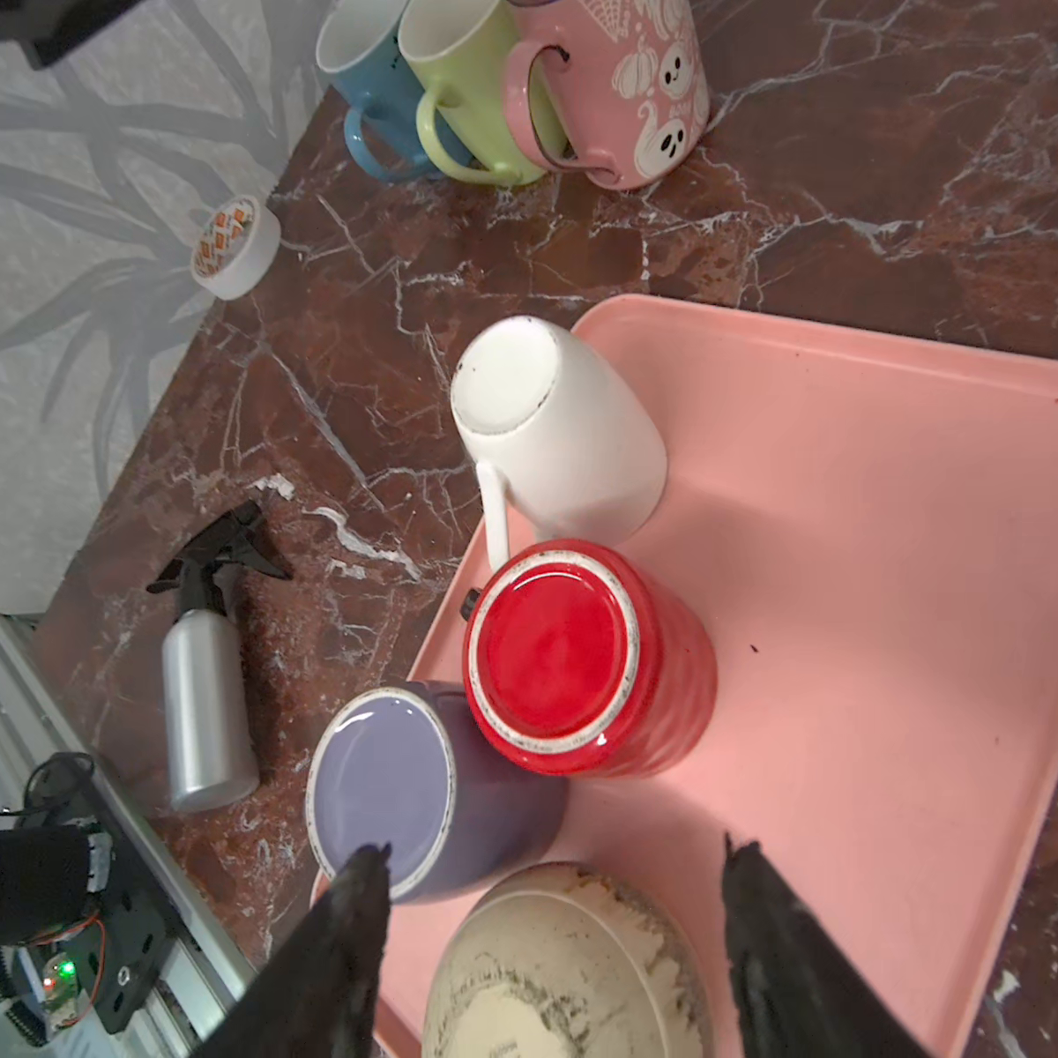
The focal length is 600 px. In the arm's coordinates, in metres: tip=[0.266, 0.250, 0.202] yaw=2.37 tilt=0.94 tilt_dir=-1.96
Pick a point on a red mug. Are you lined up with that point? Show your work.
Red mug: at (554, 659)
Spot straight below the gripper: (747, 819)
Offset right in the image ≈ -0.049 m
Offset up in the image ≈ 0.054 m
Image right, in the arm's axes = (cos(yaw), sin(yaw)) = (cos(2.37), sin(2.37)) = (-0.717, 0.697)
Image up, in the arm's axes = (-sin(yaw), cos(yaw)) = (-0.697, -0.717)
Move = offset right × image right + offset up × image up = -0.049 × (-0.717, 0.697) + 0.054 × (-0.697, -0.717) = (-0.003, -0.073) m
New position = tip + move = (0.266, 0.250) + (-0.003, -0.073) = (0.263, 0.177) m
Distance to move = √((-0.003)² + (-0.073)²) = 0.073 m
Lined up (within 0.02 m)? 0.073 ≥ 0.02, so no
